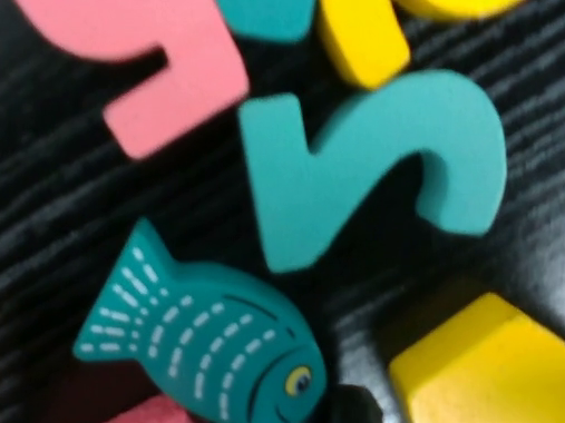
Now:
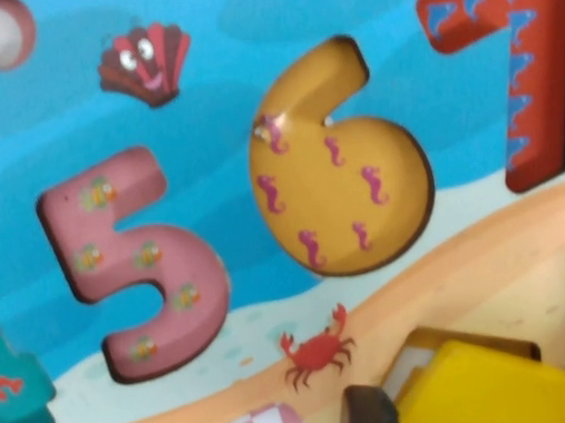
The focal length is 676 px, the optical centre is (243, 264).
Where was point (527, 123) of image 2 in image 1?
out of view
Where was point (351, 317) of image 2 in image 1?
out of view
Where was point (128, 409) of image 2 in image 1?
out of view
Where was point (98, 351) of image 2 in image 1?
out of view
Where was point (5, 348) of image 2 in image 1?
out of view
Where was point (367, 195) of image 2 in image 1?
out of view
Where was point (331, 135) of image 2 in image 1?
out of view
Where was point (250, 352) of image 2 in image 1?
out of view
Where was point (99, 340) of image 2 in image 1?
out of view
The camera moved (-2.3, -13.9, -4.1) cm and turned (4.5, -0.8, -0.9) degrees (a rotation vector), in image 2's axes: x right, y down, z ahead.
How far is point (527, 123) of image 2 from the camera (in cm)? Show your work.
In image 1: out of view, so can't triangulate
Depth by eye ≈ 11.9 cm
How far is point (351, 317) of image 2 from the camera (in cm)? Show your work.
In image 1: out of view, so can't triangulate
Depth by eye ≈ 12.4 cm
